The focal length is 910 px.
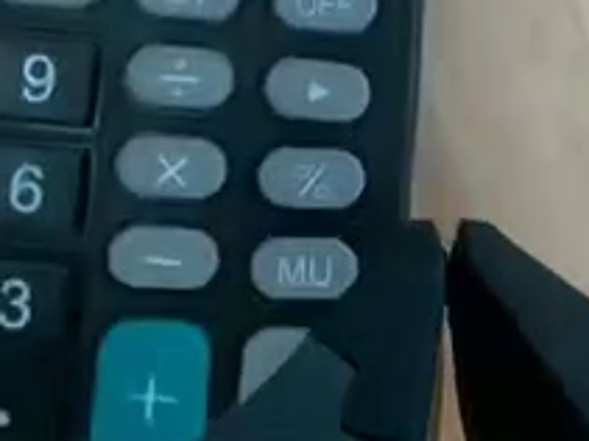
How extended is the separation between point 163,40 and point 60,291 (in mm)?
41

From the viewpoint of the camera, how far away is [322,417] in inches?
2.53

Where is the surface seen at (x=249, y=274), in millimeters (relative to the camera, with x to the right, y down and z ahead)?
(-6, 8, 142)

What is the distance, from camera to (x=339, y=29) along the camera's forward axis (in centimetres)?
14.2

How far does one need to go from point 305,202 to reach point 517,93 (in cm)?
5.4

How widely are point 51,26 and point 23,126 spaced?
16mm

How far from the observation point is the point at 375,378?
0.226 feet

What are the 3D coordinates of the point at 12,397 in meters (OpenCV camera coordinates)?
(-0.041, 0.025, 0.141)

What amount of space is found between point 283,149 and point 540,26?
0.06 metres

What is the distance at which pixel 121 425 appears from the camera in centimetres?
14.0

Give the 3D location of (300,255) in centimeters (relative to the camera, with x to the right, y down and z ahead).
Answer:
(0.1, 0.5, 14.2)

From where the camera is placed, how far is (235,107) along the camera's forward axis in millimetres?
142

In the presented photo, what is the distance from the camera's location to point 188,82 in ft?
0.46

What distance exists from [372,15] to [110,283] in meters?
0.06

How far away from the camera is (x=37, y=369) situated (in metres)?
0.14

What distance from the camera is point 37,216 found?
14.1cm

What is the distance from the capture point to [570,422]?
0.06m
